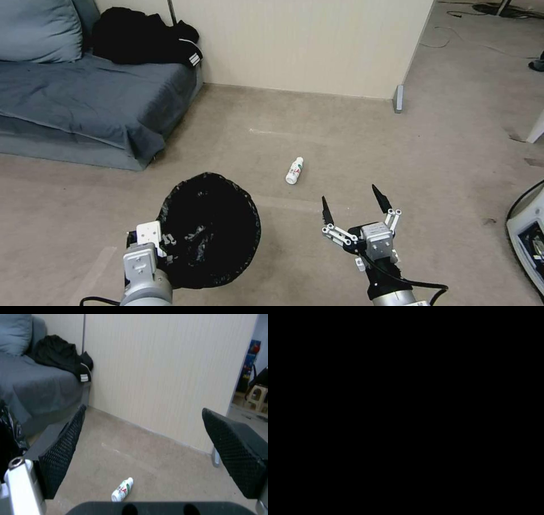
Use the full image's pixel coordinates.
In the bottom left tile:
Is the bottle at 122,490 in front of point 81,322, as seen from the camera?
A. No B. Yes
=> B. Yes
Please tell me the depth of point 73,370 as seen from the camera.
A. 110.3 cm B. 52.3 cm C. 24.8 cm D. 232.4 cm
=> A. 110.3 cm
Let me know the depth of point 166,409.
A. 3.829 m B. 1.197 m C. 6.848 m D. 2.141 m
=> B. 1.197 m
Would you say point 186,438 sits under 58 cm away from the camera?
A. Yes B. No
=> B. No
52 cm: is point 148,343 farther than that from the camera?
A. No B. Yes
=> B. Yes
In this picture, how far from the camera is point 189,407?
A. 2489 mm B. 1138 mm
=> B. 1138 mm
